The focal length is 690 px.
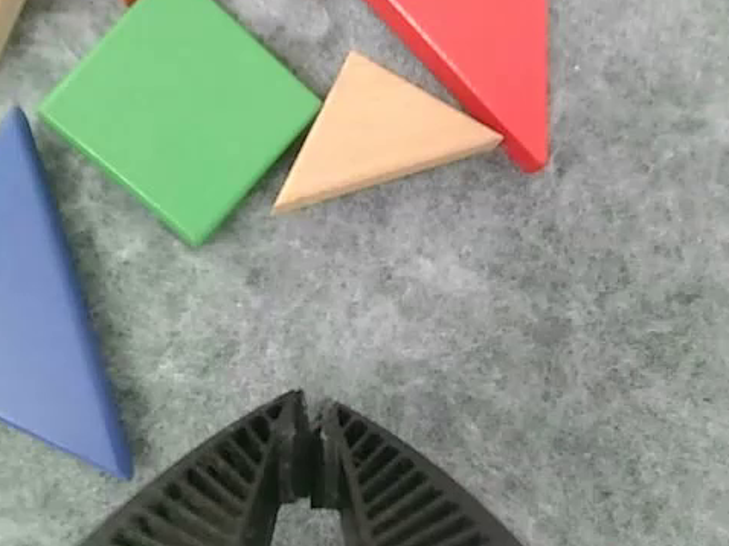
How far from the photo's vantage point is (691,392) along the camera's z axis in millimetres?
147

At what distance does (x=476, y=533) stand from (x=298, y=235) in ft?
0.22

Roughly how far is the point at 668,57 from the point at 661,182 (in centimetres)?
2.8

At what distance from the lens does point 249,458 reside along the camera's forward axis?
4.19 inches

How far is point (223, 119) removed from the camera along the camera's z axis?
0.409 feet

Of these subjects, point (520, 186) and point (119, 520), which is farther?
point (520, 186)

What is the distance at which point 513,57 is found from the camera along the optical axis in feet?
0.46

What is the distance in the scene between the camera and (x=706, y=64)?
155mm

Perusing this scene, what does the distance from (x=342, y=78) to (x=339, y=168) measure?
0.02 m

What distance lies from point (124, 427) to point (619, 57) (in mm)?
127

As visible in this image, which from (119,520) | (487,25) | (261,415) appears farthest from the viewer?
(487,25)

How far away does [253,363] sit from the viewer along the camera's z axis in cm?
13.1

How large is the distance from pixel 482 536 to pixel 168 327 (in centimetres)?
7.0

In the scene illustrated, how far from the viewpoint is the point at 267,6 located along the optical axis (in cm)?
13.8

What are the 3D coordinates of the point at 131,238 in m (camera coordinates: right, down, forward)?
(-0.043, -0.006, 0.129)

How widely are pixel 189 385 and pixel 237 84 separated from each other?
5.6 cm

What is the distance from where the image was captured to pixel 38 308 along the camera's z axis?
11.7cm

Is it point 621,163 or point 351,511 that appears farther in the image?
point 621,163

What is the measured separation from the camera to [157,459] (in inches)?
4.99

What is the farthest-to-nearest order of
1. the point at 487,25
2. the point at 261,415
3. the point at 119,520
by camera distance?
the point at 487,25 > the point at 261,415 > the point at 119,520

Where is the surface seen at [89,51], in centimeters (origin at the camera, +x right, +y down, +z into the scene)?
(-4.7, -3.8, 12.1)

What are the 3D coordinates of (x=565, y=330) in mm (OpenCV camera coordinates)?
(42, 12, 143)

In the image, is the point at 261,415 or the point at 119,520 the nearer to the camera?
the point at 119,520
